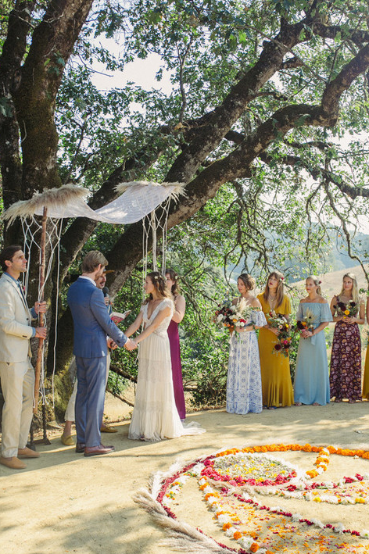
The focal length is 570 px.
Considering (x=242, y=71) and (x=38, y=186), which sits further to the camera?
(x=242, y=71)

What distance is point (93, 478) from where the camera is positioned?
208 inches

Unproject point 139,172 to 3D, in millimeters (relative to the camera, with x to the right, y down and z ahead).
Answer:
(-733, -1708, 9293)

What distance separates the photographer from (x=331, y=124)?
9.03 m

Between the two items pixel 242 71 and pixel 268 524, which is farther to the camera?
pixel 242 71

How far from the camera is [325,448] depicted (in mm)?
6233

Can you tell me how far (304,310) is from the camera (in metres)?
9.26

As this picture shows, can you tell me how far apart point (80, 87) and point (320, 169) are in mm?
4570

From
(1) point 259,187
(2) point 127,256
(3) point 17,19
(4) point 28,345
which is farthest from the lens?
(1) point 259,187

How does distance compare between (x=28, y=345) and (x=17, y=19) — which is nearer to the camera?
(x=28, y=345)

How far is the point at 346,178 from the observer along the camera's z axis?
11.5 m

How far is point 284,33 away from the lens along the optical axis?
9604mm

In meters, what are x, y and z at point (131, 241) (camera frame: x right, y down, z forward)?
(-0.83, -0.55, 8.99)

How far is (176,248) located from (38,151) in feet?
17.0

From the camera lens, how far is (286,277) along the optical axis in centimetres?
1069

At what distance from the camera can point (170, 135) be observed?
904 centimetres

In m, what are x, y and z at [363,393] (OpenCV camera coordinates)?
(2.95, 1.92, 9.52)

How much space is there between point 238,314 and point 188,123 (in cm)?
388

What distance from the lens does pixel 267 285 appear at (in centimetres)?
914

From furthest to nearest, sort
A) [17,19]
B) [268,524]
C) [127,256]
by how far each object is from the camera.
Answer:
1. [127,256]
2. [17,19]
3. [268,524]

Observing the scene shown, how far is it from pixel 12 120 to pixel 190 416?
4.83 metres

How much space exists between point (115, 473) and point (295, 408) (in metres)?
4.10

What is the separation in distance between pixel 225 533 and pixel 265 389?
4984mm
